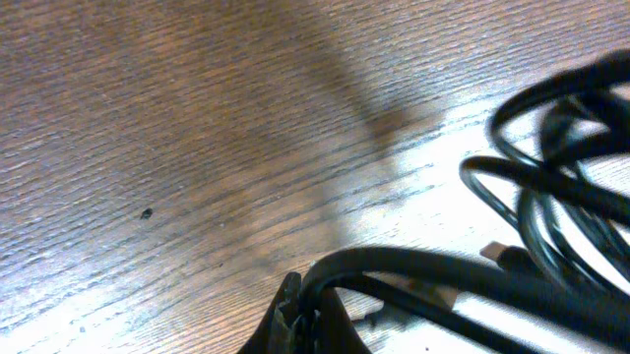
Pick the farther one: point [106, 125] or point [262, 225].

point [262, 225]

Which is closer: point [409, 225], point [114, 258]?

point [114, 258]

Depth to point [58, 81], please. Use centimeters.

8.2cm

